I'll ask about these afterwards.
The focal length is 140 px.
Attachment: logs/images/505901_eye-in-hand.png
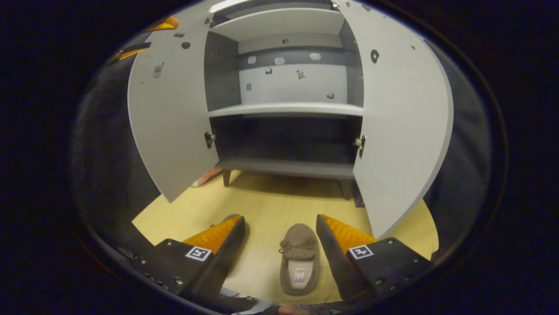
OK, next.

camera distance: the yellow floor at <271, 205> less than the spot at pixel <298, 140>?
Yes
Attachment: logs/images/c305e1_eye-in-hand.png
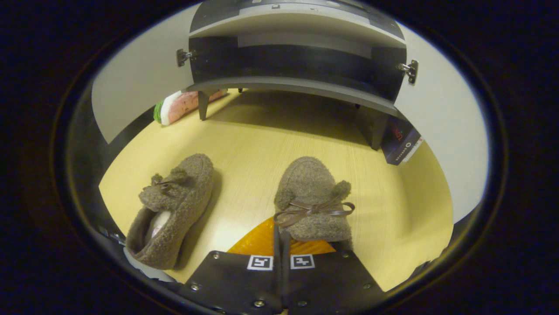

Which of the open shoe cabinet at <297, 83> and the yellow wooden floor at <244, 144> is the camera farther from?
The yellow wooden floor
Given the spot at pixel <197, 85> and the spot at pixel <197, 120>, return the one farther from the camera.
The spot at pixel <197, 120>
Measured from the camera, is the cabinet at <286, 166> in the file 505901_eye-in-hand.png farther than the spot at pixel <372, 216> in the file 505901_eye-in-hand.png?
Yes
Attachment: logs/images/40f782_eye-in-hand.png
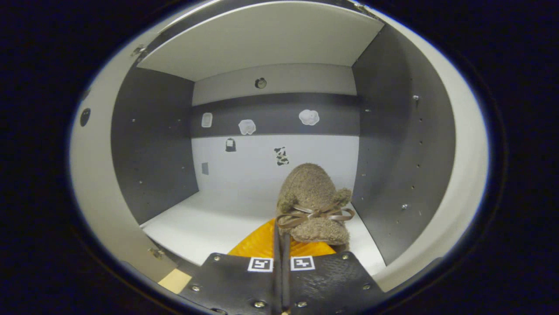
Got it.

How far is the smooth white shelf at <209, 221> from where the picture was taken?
Around 26.8 cm
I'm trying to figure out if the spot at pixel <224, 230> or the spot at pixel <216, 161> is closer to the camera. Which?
The spot at pixel <224, 230>
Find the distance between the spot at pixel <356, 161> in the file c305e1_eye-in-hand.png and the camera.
Around 25.3 cm
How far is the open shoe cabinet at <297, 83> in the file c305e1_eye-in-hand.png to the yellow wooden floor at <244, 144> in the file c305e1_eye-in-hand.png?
Around 17.3 cm
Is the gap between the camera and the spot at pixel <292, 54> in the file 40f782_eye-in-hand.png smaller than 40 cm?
Yes
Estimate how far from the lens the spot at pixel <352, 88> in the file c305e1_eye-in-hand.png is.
Around 24.2 cm
